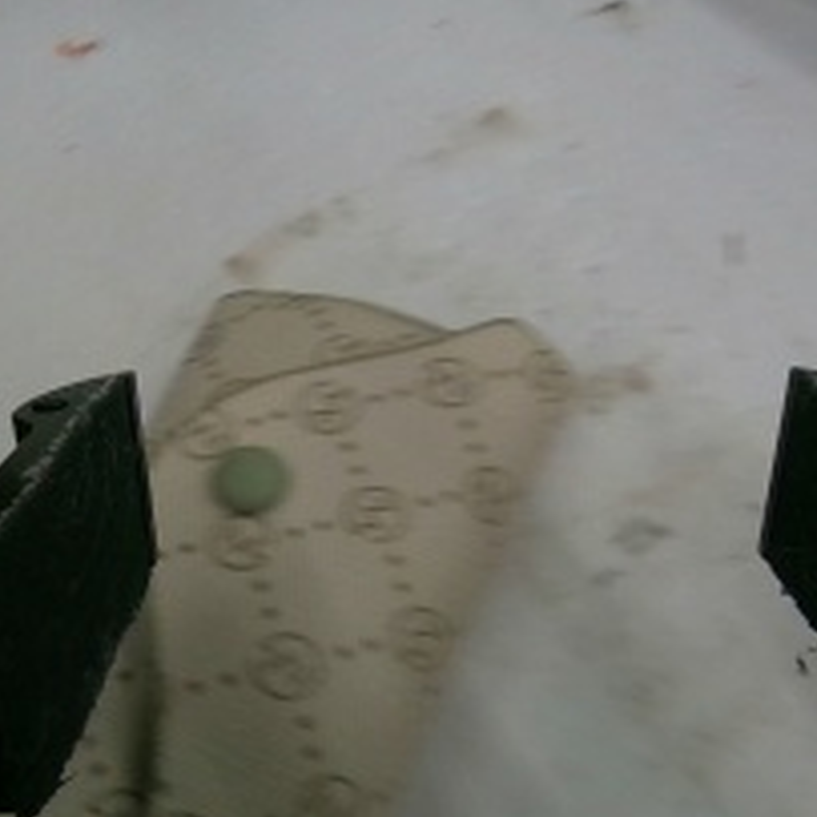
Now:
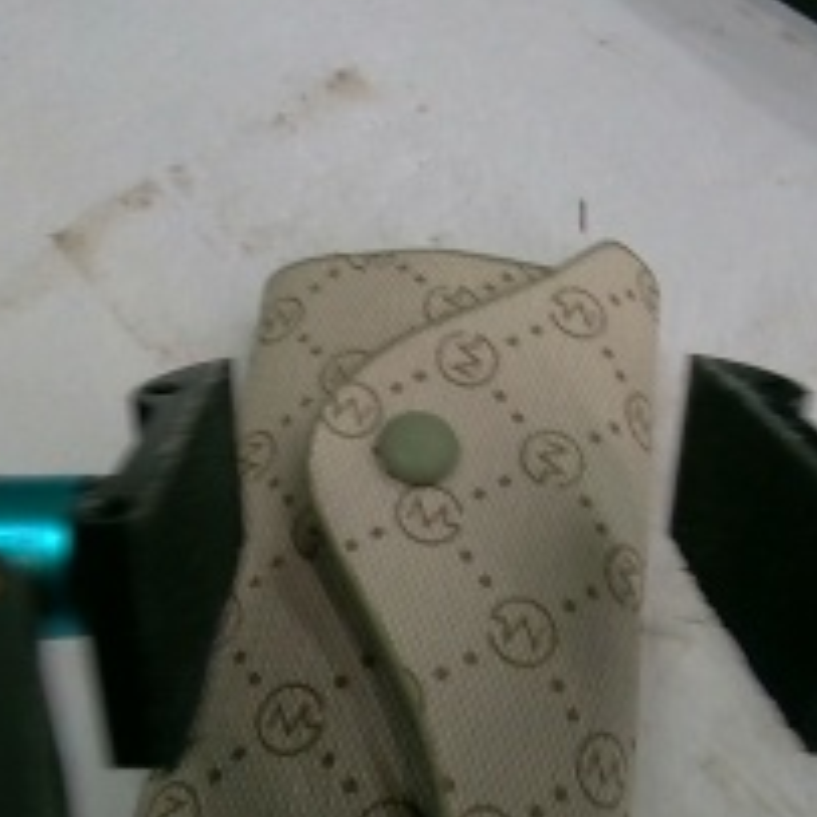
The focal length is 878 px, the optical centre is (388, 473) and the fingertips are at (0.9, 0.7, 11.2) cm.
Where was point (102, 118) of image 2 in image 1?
[267, 153]
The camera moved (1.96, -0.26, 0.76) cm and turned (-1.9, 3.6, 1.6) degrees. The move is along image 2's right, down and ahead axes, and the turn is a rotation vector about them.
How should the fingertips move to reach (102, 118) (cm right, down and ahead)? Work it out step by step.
Match in image 1: (267, 153)
Lens distortion: small
Without the rotation = (267, 153) rotated by (1.9, -3.6, -1.6) degrees = (199, 120)
Shift in x = 199 - 102 = 97 px
Pixels from centre = 199 - 388 = -189 px
Depth = (focal length · move right - pixels from centre · move ahead) / shift = (878 · 1.96 - (-189) · 0.76) / 97 = (1720.88 - (-143.64)) / 97 = 1864.52 / 97 = 19.2 cm
Right of the camera = (x - centre x) · depth / focal length = (102 - 388) · 19.2 / 878 = -6.3 cm
Down from the camera = (y - centre y) · depth / focal length = (118 - 473) · 19.2 / 878 = -7.8 cm
From the fingertips = (right, down, depth) - fingertips = (-6.3, -7.8, 19.2) - (0.9, 0.7, 11.2) = (-7.2, -8.5, 8.0) cm
Would closing now pinch that exact spot? no
